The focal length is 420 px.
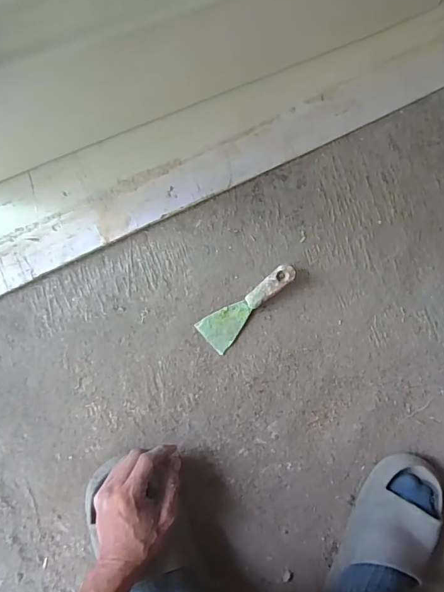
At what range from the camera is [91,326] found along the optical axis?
0.60m

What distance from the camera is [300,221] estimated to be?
0.62m

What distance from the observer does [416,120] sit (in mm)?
639

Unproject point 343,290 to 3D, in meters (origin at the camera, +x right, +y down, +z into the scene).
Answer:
(0.184, -0.008, 0.626)

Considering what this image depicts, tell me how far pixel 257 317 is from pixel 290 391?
124mm

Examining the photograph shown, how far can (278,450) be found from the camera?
630 mm

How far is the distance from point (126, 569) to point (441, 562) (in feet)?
1.58

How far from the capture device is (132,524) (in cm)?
50.1

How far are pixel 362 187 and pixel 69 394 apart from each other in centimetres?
52.7

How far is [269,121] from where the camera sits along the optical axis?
0.62 metres

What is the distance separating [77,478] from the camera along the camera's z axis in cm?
60.1

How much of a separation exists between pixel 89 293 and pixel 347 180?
0.41m

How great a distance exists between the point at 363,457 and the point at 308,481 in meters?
0.09

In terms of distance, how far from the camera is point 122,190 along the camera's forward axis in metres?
0.60

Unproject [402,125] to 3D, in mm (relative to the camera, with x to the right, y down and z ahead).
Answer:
(279, -262, 638)

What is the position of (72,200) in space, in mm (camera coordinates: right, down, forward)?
(-205, -132, 599)

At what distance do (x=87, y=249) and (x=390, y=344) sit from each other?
0.47 m

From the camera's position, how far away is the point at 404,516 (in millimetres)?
577
